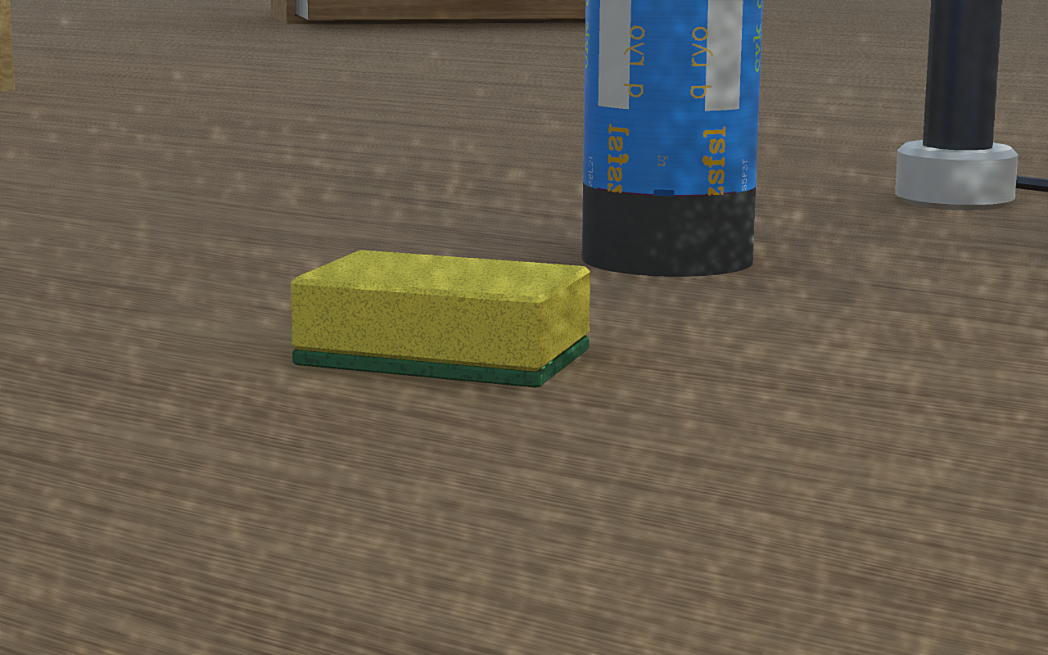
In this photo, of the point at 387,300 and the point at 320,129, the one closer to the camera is the point at 387,300.
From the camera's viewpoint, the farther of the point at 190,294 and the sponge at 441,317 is the point at 190,294.
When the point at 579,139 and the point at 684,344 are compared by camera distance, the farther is the point at 579,139.
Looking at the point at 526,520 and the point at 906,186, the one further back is the point at 906,186.
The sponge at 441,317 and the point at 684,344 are 12cm apart.
